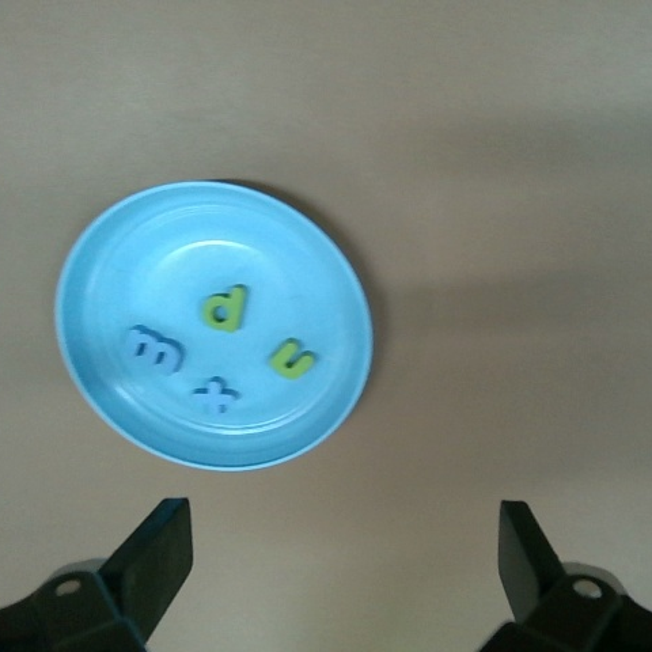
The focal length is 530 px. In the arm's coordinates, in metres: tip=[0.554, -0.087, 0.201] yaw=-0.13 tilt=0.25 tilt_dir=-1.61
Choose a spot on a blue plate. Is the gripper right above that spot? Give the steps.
Blue plate: at (215, 356)
Spot straight below the gripper: (354, 330)
Error right in the picture ≈ -0.097 m
Error up in the picture ≈ -0.021 m
Picture right, in the arm's axes = (cos(yaw), sin(yaw)) = (cos(-0.13), sin(-0.13)) = (0.992, -0.130)
Picture up, in the arm's axes = (-sin(yaw), cos(yaw)) = (0.130, 0.992)
Move = error right × picture right + error up × picture up = -0.097 × (0.992, -0.130) + (-0.021) × (0.130, 0.992) = (-0.099, -0.008) m
Target = tip + move = (0.554, -0.087) + (-0.099, -0.008) = (0.455, -0.095) m
Length of the move = √((-0.099)² + (-0.008)²) = 0.099 m
Lined up (within 0.02 m)? 0.099 ≥ 0.02, so no
